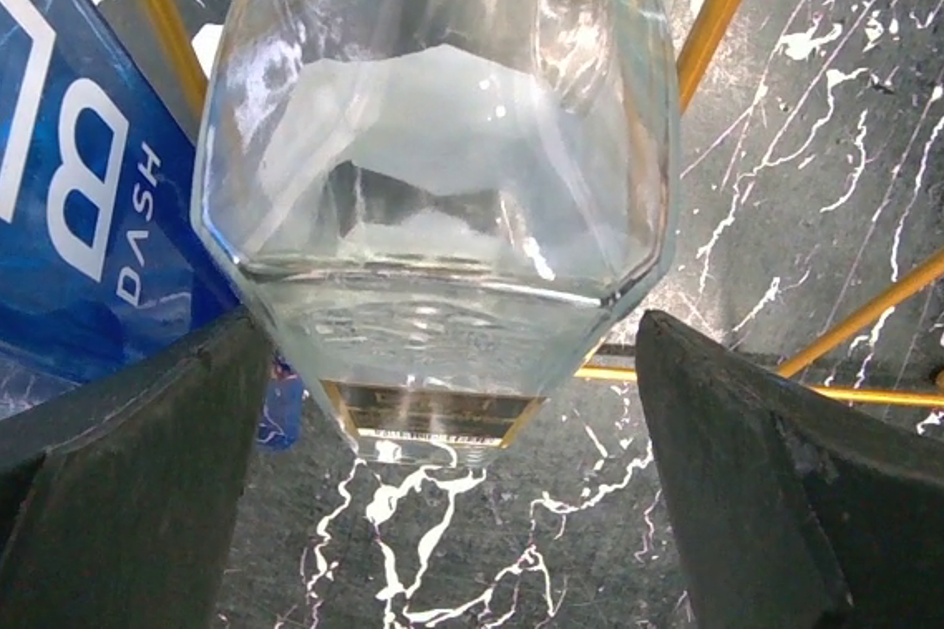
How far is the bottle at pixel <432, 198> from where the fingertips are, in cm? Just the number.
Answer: 6.7
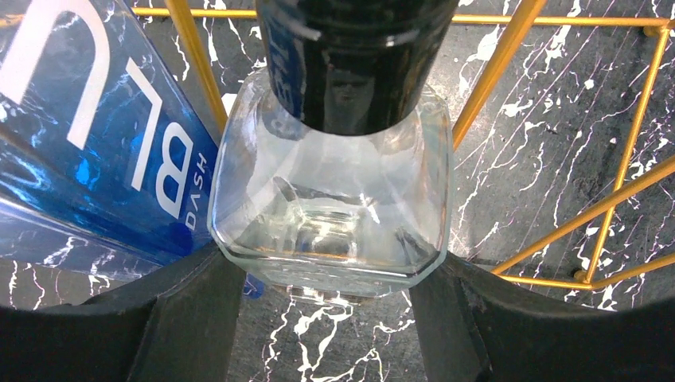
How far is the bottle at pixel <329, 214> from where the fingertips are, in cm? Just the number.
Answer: 6.1
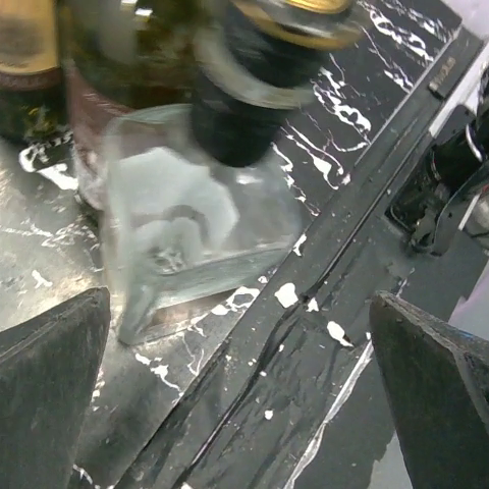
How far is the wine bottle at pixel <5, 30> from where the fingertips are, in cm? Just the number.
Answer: 20.5
